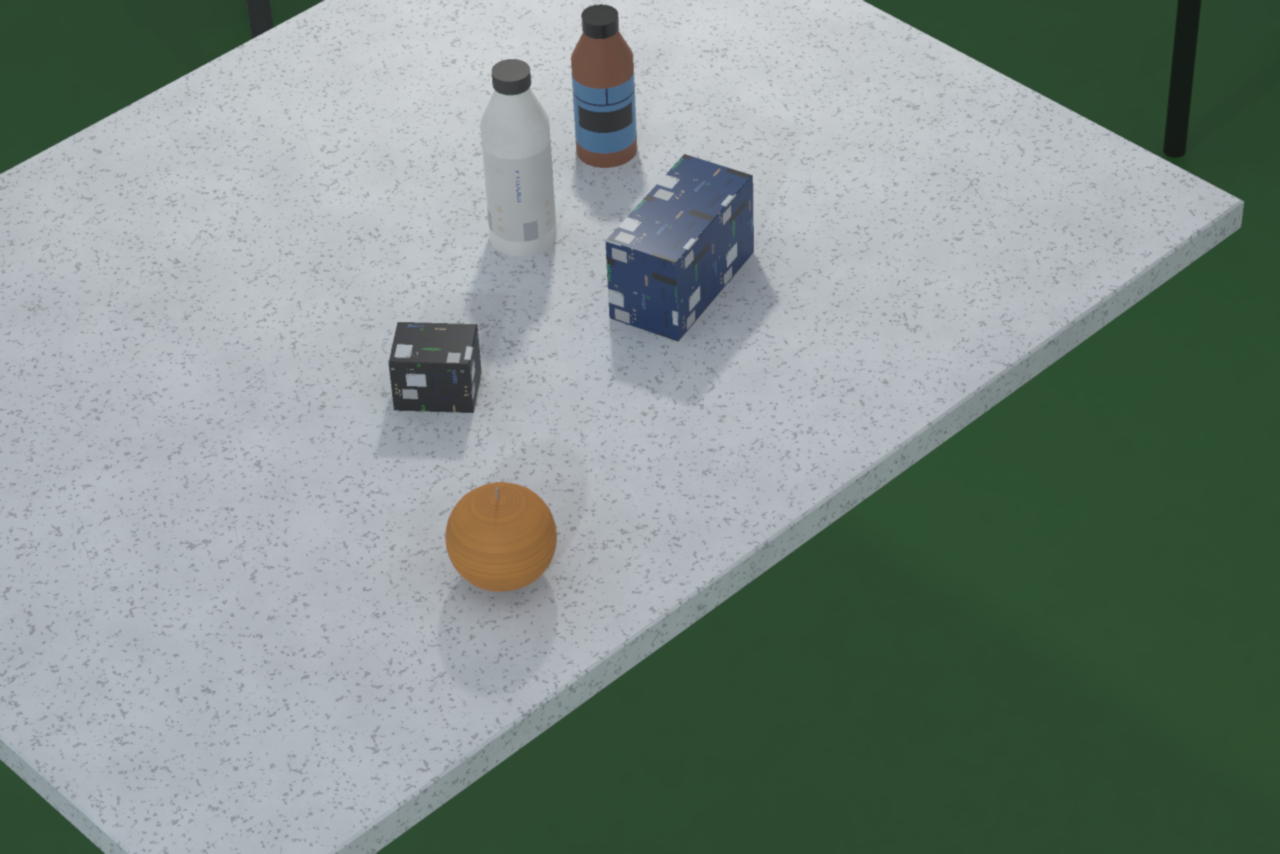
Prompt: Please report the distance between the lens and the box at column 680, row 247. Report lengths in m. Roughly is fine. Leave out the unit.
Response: 2.3

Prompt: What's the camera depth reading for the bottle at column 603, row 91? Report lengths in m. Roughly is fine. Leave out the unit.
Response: 2.5

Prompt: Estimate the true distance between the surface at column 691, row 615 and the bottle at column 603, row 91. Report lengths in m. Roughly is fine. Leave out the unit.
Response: 0.5

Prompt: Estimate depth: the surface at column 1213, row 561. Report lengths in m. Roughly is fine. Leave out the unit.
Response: 3.3

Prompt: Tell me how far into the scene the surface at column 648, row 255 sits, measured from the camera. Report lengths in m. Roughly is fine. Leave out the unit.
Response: 2.3

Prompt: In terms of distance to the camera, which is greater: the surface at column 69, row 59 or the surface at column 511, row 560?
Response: surface at column 69, row 59

